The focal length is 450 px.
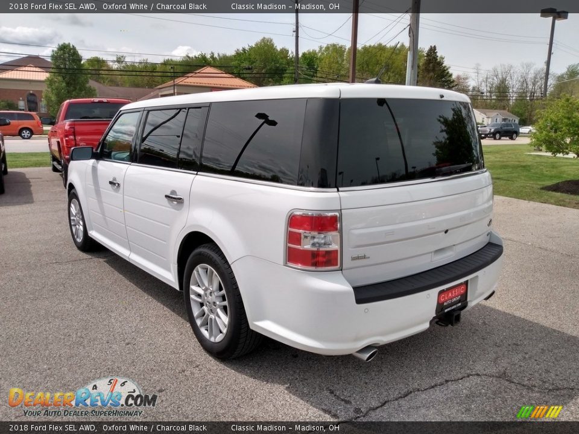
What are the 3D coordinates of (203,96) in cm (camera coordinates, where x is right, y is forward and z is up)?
(-67, 351, 94)

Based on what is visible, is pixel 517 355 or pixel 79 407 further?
pixel 517 355

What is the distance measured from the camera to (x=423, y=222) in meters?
2.84

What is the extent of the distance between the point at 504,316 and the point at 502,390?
1.27m

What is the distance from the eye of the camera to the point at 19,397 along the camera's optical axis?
9.20 feet

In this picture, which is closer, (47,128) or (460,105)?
(460,105)

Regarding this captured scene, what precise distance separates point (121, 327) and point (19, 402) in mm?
1066

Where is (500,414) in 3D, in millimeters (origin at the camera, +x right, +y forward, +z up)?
(1270, 2697, -1190)

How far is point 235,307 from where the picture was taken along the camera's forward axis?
296 cm

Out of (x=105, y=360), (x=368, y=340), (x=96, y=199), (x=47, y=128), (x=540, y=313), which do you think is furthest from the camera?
(x=47, y=128)

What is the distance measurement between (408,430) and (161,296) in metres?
2.76

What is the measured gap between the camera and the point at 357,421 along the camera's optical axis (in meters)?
2.63

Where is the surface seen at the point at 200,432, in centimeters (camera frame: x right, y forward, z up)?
(-51, 254, -122)

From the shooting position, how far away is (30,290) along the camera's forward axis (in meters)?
4.55

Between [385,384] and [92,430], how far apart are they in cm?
183

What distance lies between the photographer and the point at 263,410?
271 cm

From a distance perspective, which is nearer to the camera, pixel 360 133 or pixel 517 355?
pixel 360 133

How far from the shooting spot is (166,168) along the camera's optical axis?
3707 millimetres

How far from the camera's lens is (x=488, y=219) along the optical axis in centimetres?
355

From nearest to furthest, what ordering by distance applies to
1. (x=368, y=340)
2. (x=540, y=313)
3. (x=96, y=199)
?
(x=368, y=340) → (x=540, y=313) → (x=96, y=199)

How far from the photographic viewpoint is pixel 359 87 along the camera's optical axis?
2.70 metres

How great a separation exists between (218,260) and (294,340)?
2.58ft

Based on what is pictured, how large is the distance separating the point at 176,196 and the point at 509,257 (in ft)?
14.7
